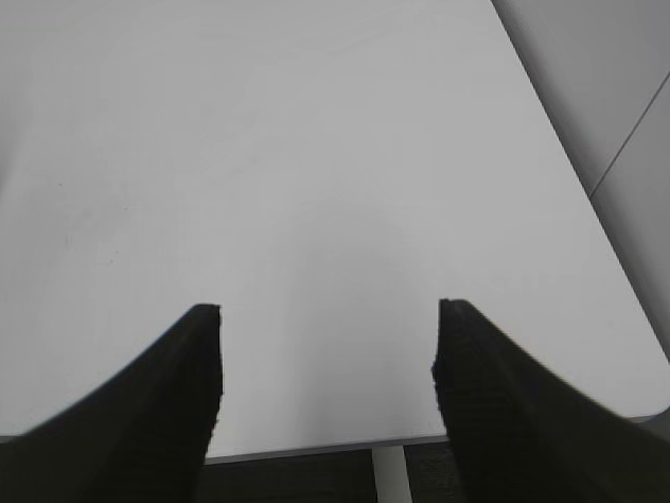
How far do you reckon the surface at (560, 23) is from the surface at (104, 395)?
21.5in
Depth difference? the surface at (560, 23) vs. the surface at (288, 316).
4.6in
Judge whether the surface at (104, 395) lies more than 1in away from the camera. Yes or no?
Yes
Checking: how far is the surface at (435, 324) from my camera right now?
15.1in
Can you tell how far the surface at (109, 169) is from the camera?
18.0in
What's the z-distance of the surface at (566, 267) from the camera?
16.2in
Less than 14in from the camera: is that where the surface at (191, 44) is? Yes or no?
No
